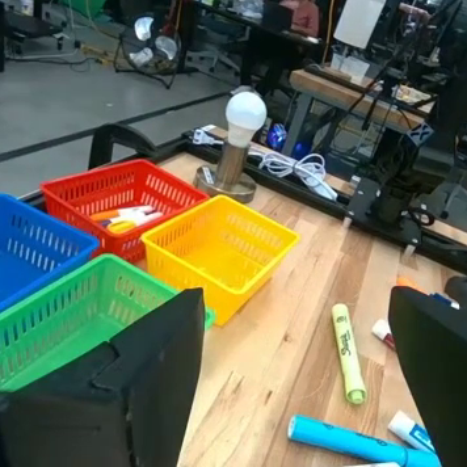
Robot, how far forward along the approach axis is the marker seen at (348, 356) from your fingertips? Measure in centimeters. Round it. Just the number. 25
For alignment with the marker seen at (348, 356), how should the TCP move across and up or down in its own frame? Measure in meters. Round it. 0.07 to the right, 0.19 down
